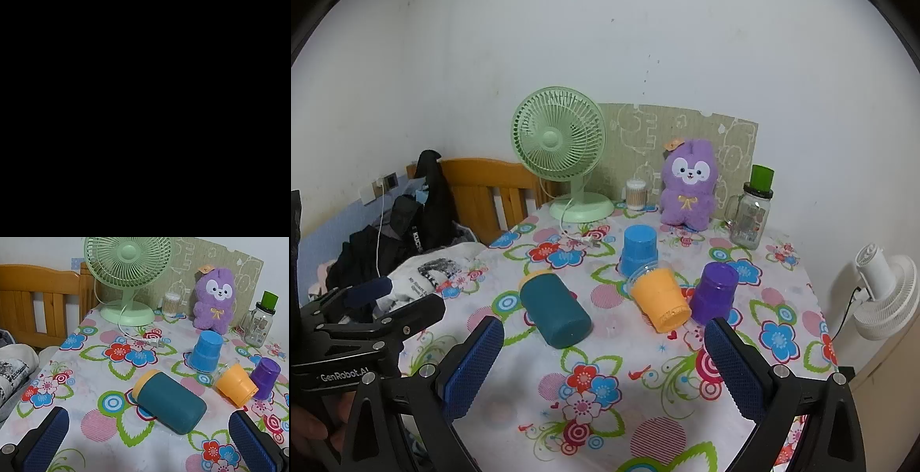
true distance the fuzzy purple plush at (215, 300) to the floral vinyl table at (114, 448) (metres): 0.507
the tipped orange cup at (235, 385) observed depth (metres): 0.328
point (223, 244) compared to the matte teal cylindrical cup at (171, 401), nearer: matte teal cylindrical cup at (171, 401)
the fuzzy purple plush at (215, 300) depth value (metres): 0.559
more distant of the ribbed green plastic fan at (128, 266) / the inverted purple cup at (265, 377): ribbed green plastic fan
